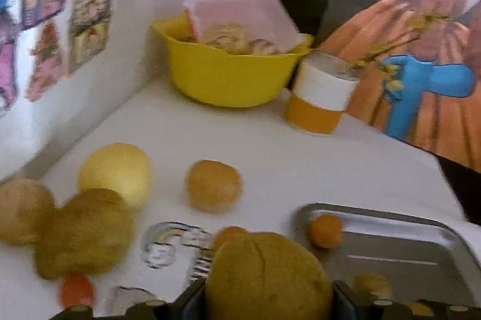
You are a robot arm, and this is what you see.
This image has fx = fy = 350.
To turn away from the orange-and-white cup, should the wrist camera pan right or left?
Left

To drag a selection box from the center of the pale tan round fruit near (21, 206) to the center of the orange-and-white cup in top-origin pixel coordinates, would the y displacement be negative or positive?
Negative

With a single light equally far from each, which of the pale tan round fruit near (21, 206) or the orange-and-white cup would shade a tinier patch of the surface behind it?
The pale tan round fruit

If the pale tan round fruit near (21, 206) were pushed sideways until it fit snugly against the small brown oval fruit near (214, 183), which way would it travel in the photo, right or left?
Right

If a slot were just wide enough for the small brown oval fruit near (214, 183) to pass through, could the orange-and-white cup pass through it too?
No

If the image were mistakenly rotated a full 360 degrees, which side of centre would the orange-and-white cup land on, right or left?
Right

